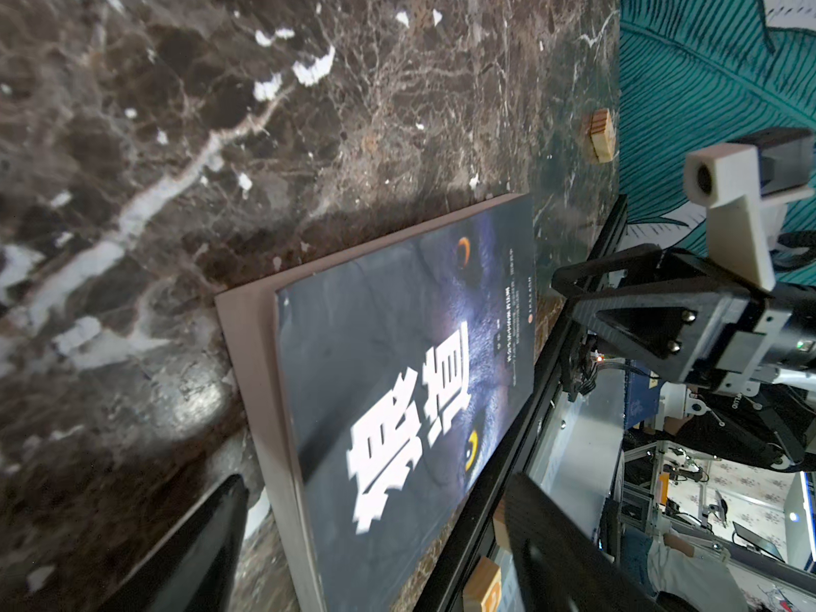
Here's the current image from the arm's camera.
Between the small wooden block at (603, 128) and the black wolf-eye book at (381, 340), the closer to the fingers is the black wolf-eye book.
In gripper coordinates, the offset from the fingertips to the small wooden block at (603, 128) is 26.1 cm to the right, 7.2 cm up and 35.4 cm forward.
